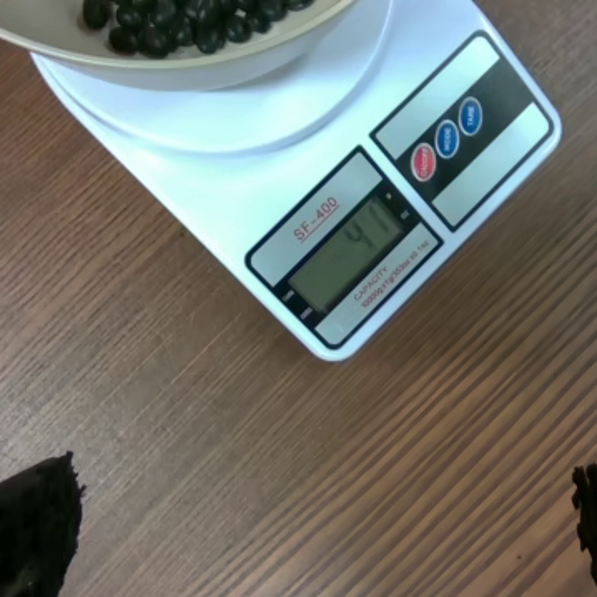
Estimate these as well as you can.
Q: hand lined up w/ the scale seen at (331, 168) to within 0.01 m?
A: no
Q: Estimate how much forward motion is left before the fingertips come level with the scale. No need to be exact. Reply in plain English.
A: Approx. 0.15 m.
